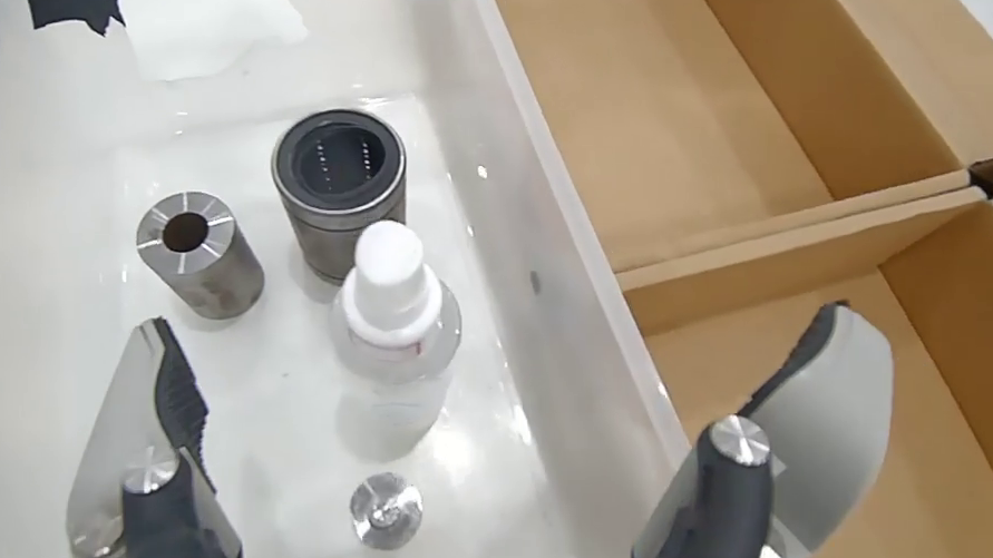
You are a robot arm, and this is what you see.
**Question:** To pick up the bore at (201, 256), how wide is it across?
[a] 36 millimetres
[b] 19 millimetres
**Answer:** [a]

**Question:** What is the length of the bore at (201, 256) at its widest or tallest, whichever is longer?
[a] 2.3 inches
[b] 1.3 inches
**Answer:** [a]

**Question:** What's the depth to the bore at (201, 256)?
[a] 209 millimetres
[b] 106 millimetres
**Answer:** [a]

